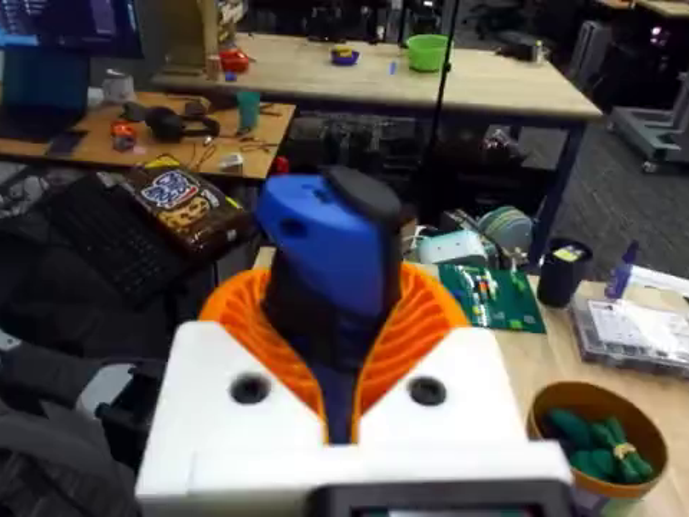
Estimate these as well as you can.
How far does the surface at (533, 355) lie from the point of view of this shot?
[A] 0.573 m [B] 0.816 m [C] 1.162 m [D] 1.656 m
[B] 0.816 m

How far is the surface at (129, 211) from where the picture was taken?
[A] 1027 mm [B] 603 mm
[A] 1027 mm

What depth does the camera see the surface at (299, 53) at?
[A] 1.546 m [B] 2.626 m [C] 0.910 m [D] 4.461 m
[B] 2.626 m

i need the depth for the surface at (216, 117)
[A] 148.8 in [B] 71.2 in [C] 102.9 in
[B] 71.2 in

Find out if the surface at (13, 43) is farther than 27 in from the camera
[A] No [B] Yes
[B] Yes

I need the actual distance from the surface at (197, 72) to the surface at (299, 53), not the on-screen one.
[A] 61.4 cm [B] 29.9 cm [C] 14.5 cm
[A] 61.4 cm

